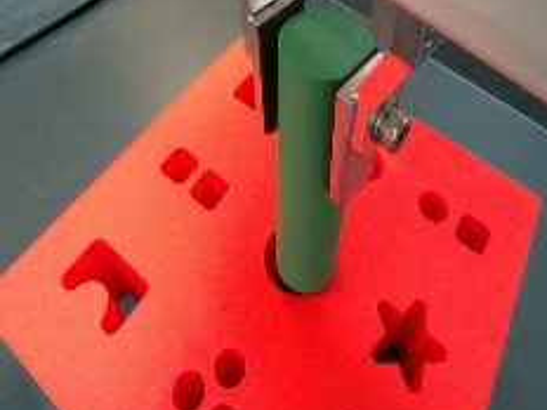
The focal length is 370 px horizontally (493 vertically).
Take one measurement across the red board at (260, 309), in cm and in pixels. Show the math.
True size ~ 23.6 cm
Opposite edges: (59, 222), (487, 408)
Apparent size = sqrt((487 - 59)**2 + (408 - 222)**2) = 467 px
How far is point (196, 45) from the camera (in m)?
0.36
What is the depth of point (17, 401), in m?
0.21
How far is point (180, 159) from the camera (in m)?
0.24
